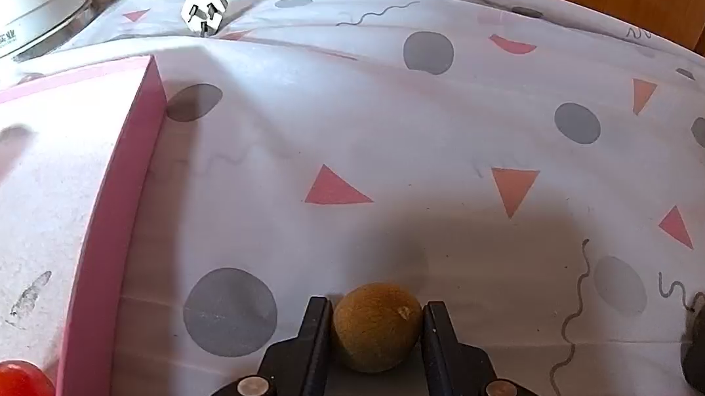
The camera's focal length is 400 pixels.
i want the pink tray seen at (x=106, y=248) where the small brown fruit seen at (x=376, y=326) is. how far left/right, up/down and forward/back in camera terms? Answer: Right by 3.2 inches; down by 0.7 inches; forward by 0.1 inches
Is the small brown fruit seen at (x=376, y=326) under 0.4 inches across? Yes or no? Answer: No
